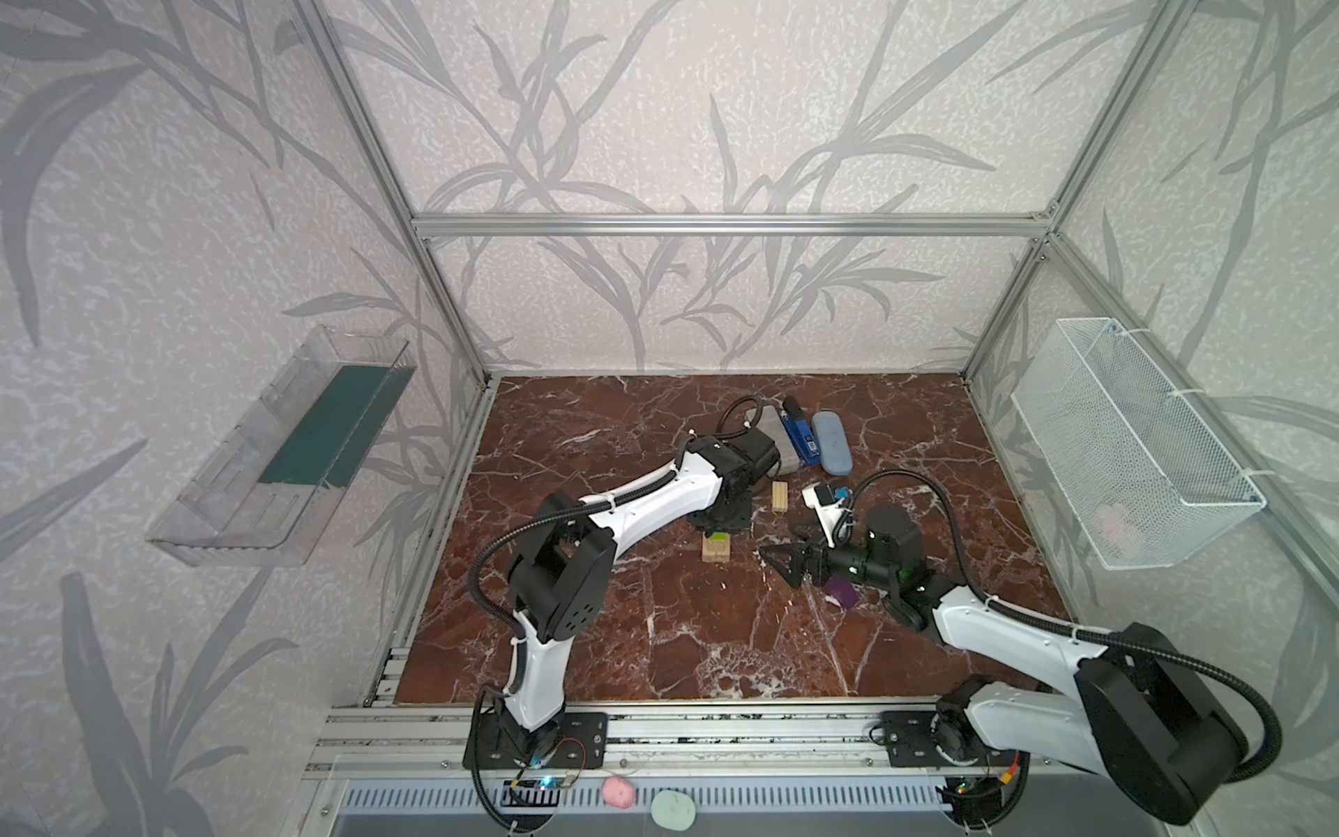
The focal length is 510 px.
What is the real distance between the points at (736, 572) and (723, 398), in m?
0.422
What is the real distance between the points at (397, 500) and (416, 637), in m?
0.253
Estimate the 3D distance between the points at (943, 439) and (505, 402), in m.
0.989
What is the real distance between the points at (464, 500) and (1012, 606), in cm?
94.0
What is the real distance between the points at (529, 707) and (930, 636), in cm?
49.5
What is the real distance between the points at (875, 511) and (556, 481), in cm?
64.4
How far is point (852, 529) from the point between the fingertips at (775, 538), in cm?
13.3
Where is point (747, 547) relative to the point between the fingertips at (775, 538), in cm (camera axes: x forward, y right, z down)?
12.8, -3.3, 4.7
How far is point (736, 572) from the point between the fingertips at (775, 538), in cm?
14.1
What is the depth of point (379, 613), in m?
0.899
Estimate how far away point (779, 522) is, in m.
0.990
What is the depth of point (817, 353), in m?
1.251
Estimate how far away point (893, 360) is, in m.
1.272
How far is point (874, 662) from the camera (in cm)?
83.1
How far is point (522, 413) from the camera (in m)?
1.172
